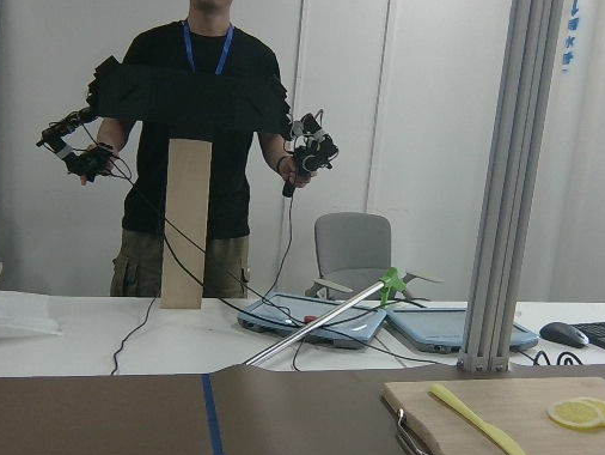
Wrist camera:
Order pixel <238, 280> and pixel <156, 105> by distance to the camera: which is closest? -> pixel <156, 105>
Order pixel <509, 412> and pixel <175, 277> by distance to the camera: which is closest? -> pixel <509, 412>
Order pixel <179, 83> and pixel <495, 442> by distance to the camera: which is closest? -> pixel <495, 442>
